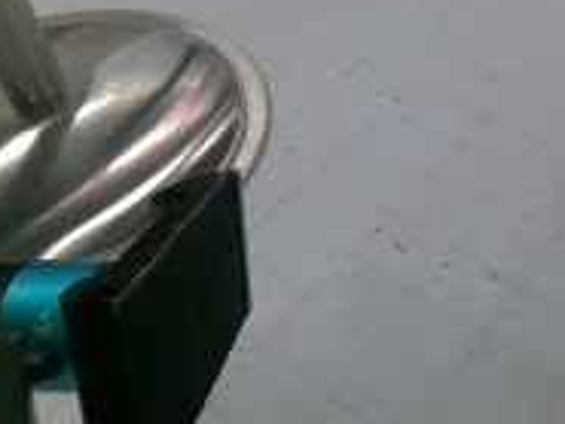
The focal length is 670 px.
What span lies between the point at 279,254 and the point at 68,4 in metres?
0.176

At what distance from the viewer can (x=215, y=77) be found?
10.33 inches

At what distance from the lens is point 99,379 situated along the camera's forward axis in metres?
0.077

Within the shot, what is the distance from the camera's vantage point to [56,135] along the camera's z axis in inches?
9.47

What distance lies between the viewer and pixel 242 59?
0.272m

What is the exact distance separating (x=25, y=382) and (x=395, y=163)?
0.572ft

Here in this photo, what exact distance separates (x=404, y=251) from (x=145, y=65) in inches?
5.12

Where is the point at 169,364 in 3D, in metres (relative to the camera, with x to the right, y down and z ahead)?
(-0.013, 0.019, 0.086)

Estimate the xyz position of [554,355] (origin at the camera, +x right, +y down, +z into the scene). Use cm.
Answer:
(7.5, 4.0, 17.4)

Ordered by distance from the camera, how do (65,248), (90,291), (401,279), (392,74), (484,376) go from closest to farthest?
(90,291) < (484,376) < (401,279) < (65,248) < (392,74)

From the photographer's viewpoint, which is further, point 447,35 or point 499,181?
point 447,35

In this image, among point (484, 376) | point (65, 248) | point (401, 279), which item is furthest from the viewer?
point (65, 248)

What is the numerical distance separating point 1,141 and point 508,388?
180mm

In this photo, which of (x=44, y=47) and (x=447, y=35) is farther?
(x=447, y=35)

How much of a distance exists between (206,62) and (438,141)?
98mm

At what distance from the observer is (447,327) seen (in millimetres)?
184

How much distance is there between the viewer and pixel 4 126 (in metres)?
0.243

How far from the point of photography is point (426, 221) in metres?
0.210

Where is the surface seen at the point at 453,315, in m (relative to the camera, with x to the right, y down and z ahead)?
(0.049, 0.030, 0.186)

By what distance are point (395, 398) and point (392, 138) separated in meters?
0.098

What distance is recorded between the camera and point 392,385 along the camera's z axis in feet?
0.577

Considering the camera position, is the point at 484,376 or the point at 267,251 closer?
the point at 484,376

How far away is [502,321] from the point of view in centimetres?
18.3
